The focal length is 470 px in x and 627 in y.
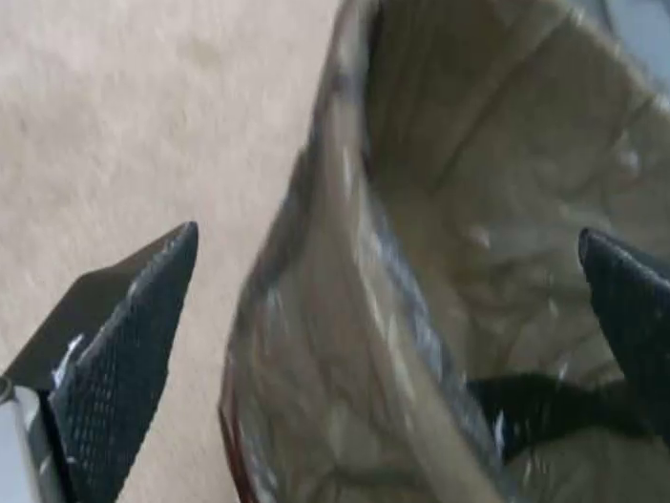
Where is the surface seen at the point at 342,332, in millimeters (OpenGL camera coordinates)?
(2, -19, -144)

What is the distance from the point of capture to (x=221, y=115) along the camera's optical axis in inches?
17.27

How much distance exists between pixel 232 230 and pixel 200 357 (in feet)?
0.295

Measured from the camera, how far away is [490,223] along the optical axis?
32.9 centimetres

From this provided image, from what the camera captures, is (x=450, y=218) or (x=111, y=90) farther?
(x=111, y=90)

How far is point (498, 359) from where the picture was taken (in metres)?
0.357

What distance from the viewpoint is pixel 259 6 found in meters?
0.521

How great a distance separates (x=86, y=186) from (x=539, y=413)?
1.167ft

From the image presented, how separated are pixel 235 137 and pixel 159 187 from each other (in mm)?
84

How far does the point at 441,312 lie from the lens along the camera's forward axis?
37.4 centimetres

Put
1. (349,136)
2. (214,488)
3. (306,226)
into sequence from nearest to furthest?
1. (349,136)
2. (306,226)
3. (214,488)

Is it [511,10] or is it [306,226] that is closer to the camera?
[306,226]

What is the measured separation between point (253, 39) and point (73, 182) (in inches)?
8.83

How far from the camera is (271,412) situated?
187 millimetres

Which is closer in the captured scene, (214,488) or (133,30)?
(214,488)

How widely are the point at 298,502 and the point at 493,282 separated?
221mm

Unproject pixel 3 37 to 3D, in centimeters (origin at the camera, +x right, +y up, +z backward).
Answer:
(-26.8, 13.0, -36.9)

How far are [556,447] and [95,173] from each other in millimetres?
368

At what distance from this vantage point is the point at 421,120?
0.282 meters

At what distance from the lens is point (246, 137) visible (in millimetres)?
441

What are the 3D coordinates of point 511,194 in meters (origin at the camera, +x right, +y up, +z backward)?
(0.118, 0.029, -0.312)

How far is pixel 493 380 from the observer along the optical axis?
36.1 cm

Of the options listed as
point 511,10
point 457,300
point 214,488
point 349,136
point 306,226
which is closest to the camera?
point 349,136
